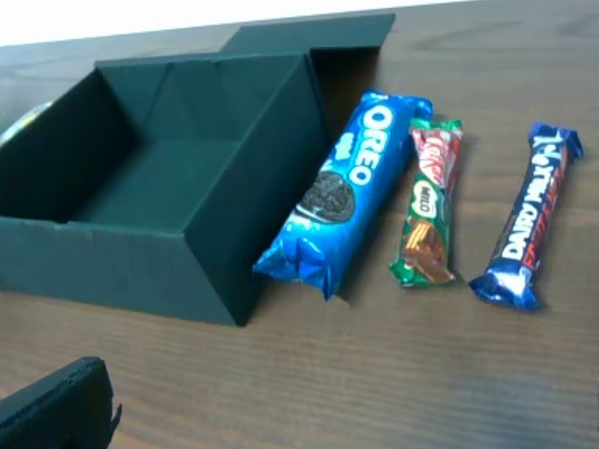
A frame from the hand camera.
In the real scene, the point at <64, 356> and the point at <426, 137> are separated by 26 centimetres, point to point.
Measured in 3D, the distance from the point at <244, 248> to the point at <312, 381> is 8 centimetres.
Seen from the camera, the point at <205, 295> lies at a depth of 28 centimetres.
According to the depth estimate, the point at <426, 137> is 33 centimetres from the camera.
